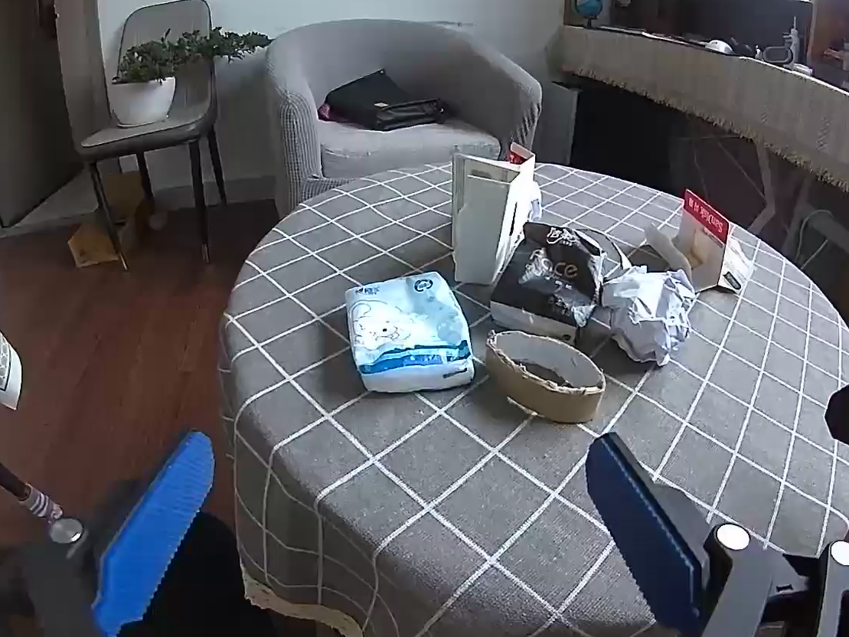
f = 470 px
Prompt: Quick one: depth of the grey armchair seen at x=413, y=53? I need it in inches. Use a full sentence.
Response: The grey armchair seen at x=413, y=53 lies at roughly 55.9 inches from the camera.

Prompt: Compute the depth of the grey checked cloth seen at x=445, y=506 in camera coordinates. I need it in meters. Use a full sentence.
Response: The depth of the grey checked cloth seen at x=445, y=506 is 0.169 meters.

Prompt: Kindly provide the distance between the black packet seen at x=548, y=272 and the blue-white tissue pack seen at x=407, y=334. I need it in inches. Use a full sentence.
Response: The straight-line distance between the black packet seen at x=548, y=272 and the blue-white tissue pack seen at x=407, y=334 is 3.7 inches.

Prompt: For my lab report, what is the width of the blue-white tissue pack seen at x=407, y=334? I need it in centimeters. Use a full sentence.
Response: To fit around the blue-white tissue pack seen at x=407, y=334, the fingers should spread 5.9 centimeters.

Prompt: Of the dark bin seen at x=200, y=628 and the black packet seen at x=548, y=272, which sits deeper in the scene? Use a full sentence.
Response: Of the dark bin seen at x=200, y=628 and the black packet seen at x=548, y=272, the more remote from the camera is the dark bin.

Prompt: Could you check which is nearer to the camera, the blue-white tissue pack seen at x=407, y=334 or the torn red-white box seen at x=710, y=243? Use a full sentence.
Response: Looking at the blue-white tissue pack seen at x=407, y=334 and the torn red-white box seen at x=710, y=243, what sits nearer the lens is the blue-white tissue pack.

